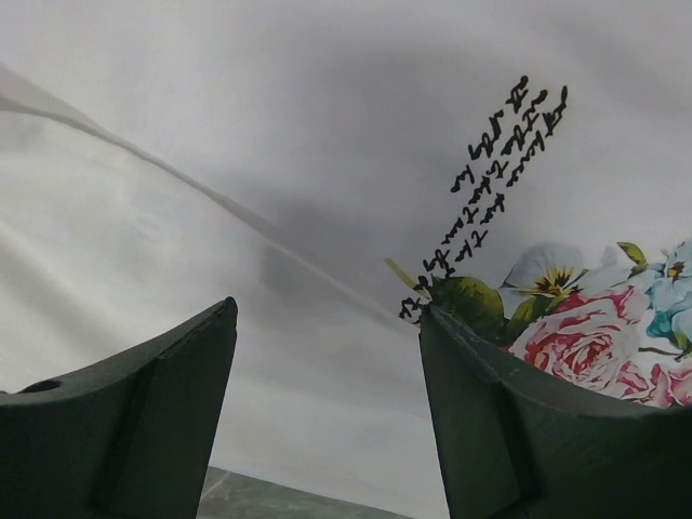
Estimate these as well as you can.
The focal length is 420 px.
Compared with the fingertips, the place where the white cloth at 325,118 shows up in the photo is higher.
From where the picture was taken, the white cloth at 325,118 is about 5.9 inches away.
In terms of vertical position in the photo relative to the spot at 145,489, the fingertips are further up.
